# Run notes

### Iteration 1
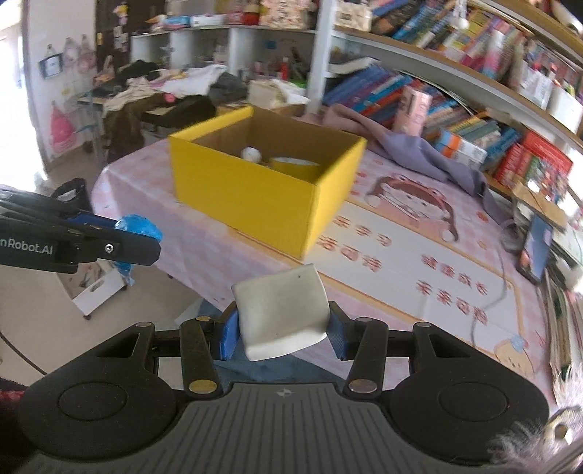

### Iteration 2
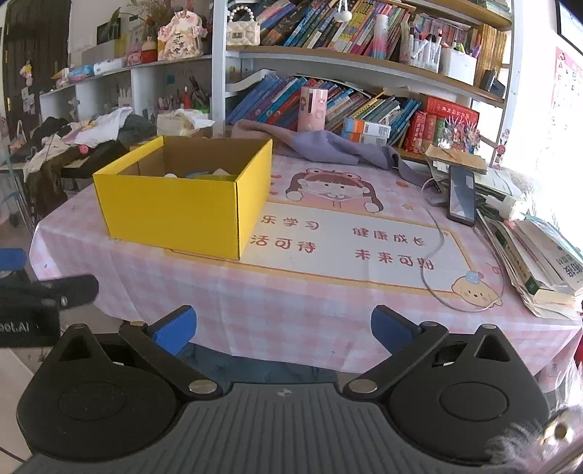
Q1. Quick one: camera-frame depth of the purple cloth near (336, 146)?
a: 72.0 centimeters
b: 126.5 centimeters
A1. a

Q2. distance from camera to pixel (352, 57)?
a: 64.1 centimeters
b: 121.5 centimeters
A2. a

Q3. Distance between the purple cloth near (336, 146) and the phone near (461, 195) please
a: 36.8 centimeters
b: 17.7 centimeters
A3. a

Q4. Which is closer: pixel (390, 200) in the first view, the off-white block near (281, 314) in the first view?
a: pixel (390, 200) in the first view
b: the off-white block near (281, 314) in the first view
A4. b

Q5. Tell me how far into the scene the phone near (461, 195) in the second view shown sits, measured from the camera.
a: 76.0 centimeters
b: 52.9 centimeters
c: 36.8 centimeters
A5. b

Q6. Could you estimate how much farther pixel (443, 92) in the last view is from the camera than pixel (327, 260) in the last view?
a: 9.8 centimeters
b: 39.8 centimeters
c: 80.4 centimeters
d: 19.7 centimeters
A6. b

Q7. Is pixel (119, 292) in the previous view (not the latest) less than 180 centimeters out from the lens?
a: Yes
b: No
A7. a

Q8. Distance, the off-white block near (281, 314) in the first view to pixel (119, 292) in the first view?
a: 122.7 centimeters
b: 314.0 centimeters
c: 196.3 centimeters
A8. a

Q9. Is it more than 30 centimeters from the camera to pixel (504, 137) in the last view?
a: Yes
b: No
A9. a

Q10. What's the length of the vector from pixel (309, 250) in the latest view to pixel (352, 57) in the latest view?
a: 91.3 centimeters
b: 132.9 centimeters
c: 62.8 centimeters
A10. c

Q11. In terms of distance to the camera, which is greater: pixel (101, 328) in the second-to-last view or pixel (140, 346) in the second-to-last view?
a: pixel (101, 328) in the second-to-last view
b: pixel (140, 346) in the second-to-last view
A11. a

